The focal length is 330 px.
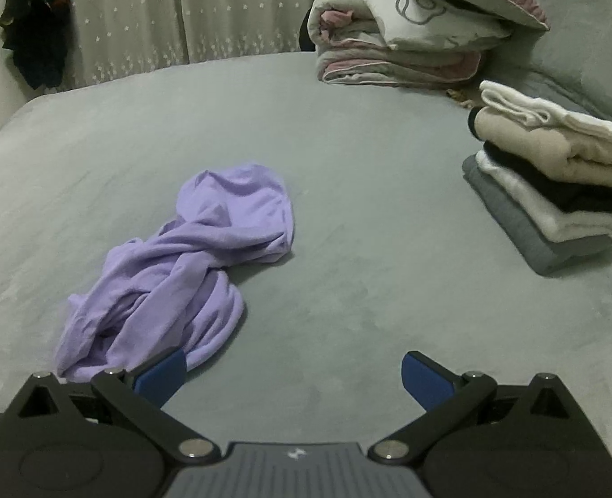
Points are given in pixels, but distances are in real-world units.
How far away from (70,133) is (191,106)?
329mm

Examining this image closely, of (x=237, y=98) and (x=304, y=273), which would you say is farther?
(x=237, y=98)

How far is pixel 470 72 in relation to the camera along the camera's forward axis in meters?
0.731

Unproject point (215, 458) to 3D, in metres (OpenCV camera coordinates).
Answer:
(-0.017, 0.040, 0.053)

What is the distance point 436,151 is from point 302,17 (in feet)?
6.374

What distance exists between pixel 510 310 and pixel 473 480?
0.267 meters

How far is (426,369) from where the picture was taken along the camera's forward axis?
0.106m

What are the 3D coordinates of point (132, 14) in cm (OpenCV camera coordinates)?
(-114.8, -162.5, 161.3)

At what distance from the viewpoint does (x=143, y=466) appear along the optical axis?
46 millimetres

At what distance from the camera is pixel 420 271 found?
0.294 metres

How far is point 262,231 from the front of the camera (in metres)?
0.292

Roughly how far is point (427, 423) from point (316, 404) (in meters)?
0.151

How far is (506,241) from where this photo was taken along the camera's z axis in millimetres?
335

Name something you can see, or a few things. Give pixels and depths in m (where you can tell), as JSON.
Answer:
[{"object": "star-patterned curtain", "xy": [130, 23], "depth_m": 1.650}, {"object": "dark garment", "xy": [38, 37]}, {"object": "pillow", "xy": [407, 28], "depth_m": 0.642}]

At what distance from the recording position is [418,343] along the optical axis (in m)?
0.236

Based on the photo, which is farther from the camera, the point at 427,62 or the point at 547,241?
the point at 427,62

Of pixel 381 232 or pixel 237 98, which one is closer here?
pixel 381 232

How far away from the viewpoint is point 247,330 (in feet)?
0.800
